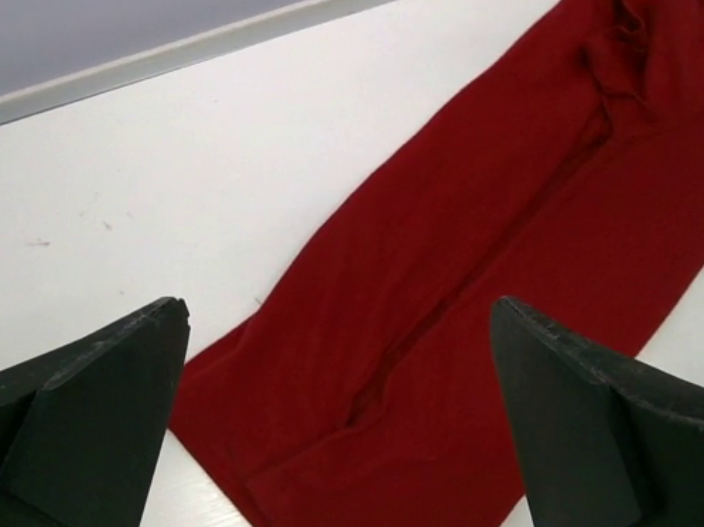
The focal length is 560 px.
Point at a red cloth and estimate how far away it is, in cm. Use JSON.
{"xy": [574, 187], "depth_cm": 44.0}
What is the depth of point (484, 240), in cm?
42.7
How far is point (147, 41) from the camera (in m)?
0.528
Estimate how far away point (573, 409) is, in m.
0.094
